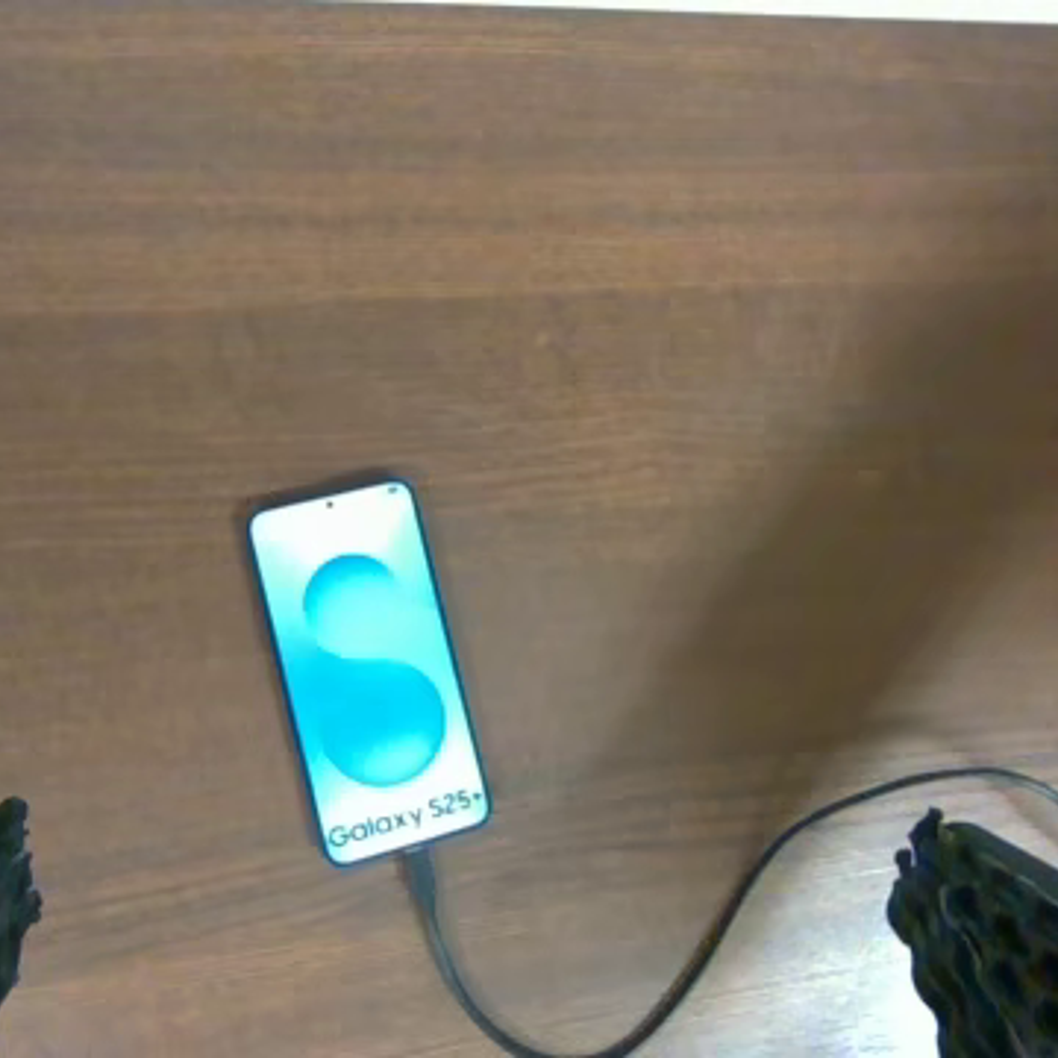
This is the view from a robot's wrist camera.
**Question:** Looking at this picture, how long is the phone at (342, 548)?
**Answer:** 15.8 cm

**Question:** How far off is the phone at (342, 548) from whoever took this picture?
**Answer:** 42.1 cm

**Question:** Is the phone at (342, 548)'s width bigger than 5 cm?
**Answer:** yes

